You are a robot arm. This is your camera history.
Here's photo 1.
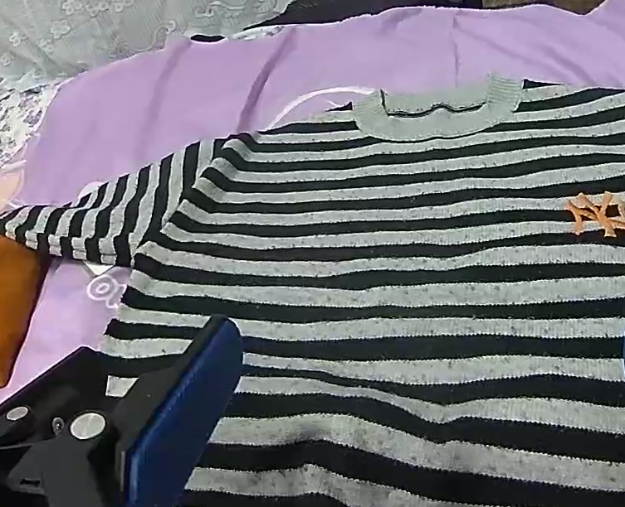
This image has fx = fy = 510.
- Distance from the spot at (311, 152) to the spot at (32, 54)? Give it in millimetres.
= 815
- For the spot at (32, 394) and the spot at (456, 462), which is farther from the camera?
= spot at (456, 462)
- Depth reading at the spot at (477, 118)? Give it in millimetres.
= 403
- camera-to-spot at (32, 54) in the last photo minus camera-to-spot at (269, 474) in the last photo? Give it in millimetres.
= 672
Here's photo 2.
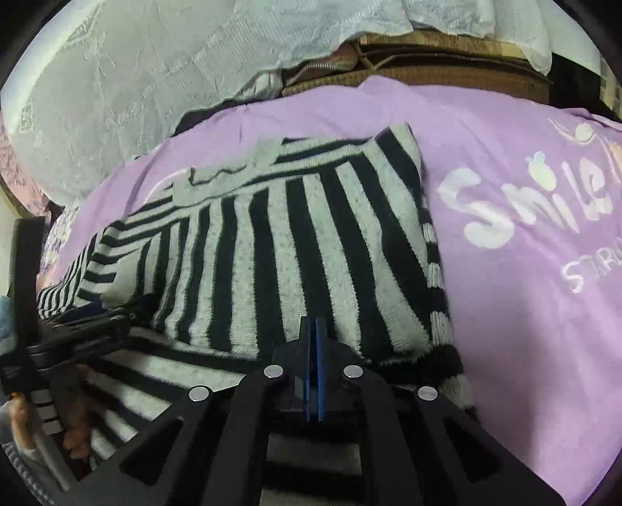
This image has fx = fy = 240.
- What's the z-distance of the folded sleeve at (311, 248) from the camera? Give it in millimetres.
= 142
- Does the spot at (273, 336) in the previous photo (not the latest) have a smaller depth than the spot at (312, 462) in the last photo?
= no
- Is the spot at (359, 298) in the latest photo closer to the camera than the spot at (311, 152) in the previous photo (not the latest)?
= yes
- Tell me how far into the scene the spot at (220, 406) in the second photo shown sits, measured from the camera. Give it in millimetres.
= 65
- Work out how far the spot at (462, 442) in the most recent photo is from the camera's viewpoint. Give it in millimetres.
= 45
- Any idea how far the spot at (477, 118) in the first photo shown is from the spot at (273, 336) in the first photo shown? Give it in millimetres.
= 249
